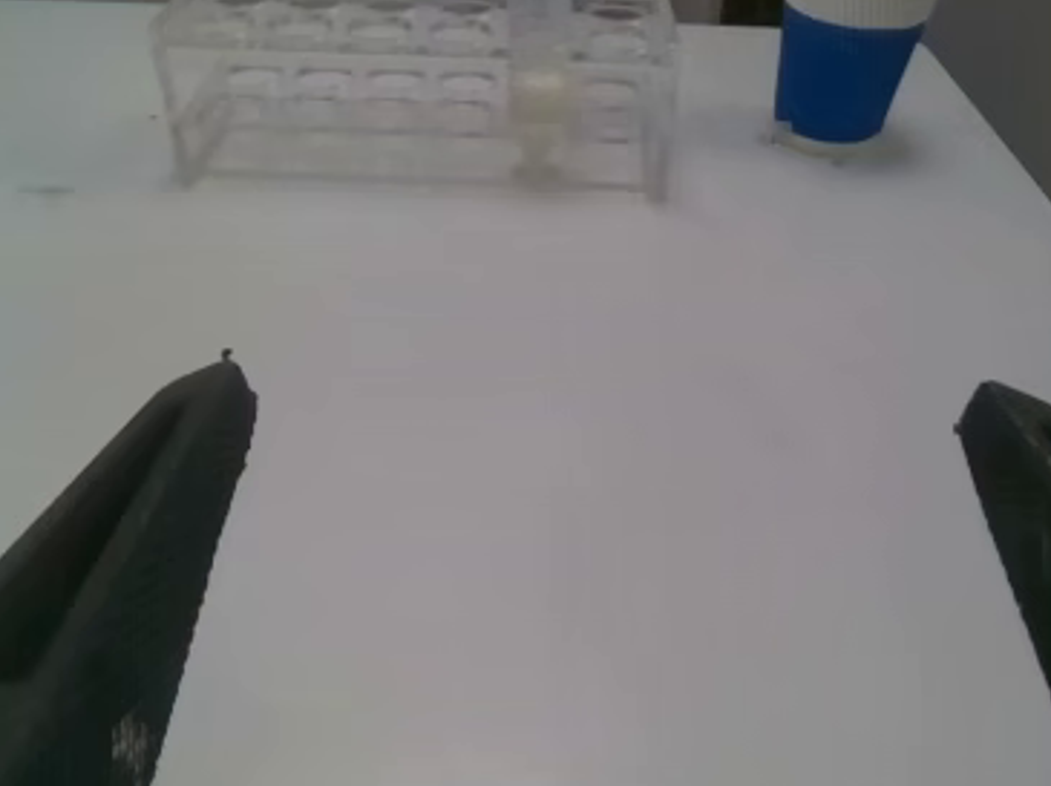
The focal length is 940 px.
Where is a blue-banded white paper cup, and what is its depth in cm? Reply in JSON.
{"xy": [859, 12], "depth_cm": 44.2}
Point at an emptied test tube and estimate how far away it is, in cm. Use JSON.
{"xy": [545, 105], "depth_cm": 43.5}
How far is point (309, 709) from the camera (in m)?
0.249
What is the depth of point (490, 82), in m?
0.455
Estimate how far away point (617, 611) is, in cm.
27.5
